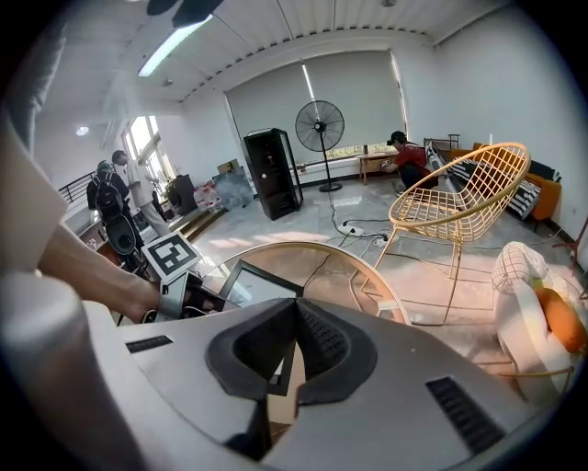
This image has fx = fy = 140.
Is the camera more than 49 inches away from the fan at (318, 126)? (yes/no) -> Yes
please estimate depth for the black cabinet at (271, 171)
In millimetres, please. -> 1713
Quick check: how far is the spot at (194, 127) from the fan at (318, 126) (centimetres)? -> 311.2
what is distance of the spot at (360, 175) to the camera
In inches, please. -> 97.2
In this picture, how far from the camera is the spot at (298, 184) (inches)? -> 79.5
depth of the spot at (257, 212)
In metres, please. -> 2.308
